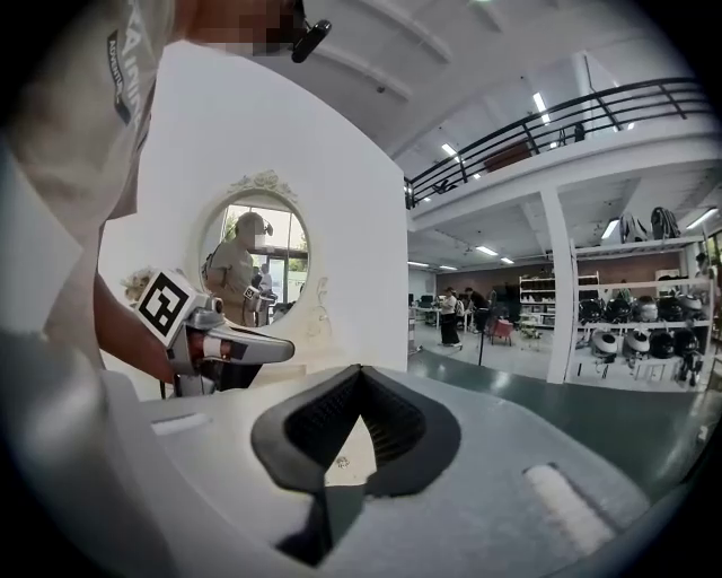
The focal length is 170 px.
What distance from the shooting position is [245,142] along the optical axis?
534 millimetres

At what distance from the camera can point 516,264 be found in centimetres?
417.1

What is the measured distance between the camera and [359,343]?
0.827 metres

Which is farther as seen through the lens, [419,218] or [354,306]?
[419,218]

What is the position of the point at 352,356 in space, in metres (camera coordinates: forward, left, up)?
(0.798, 0.048, -0.348)

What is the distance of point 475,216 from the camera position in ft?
8.033

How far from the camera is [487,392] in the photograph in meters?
1.449

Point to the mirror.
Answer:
[254, 261]

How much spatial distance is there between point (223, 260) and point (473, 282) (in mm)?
5619

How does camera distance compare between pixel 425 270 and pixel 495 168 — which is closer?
pixel 495 168

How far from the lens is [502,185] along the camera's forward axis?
171.6 centimetres

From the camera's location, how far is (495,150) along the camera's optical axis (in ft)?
6.400

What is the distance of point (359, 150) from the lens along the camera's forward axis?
35.21 inches

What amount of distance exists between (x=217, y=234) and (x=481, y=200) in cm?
290.1

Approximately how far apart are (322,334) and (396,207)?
0.894 metres

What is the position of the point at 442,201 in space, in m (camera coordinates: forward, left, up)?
(2.544, -1.344, 1.400)

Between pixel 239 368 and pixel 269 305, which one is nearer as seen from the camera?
pixel 239 368

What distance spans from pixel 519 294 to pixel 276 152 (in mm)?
6093
